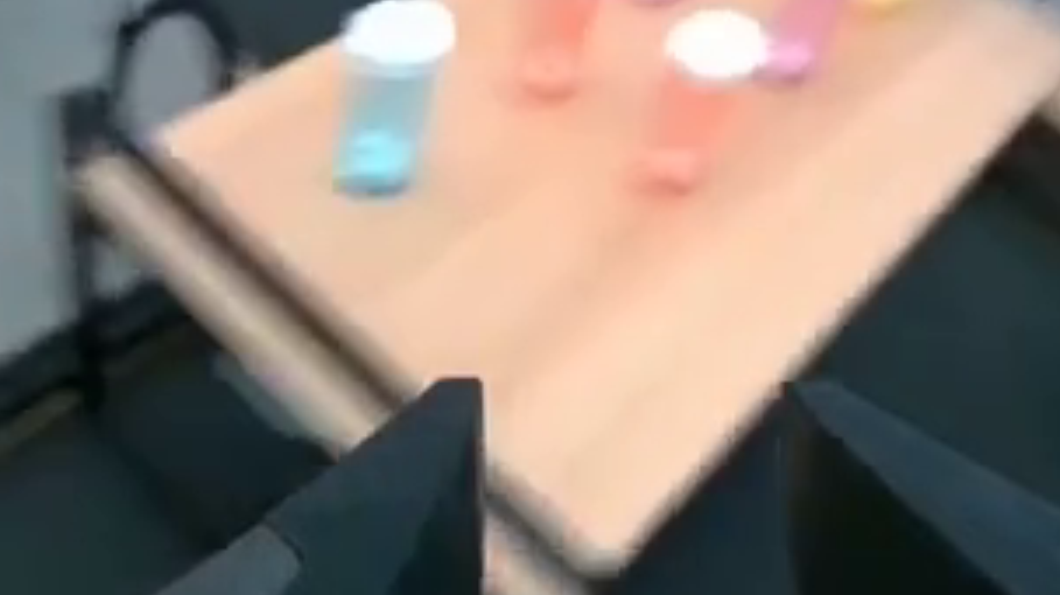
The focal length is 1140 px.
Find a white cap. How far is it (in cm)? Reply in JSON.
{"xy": [711, 47], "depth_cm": 35.7}
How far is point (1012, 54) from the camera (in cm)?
49.3
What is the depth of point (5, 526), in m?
0.418
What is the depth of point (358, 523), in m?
0.074
